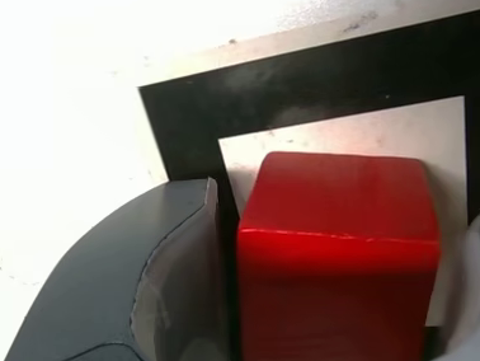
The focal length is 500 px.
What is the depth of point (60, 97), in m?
0.140
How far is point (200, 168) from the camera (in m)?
0.142
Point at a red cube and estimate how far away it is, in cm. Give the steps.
Pixel: (337, 257)
Edge pixels: (236, 259), (437, 272)
Apparent size = sqrt((437 - 236)^2 + (272 - 259)^2) = 201 px
Actual size: about 4.0 cm
Depth = focal length * actual size / apparent size = 500 * 4.0 / 201 = 10.0 cm
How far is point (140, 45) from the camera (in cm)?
12.8
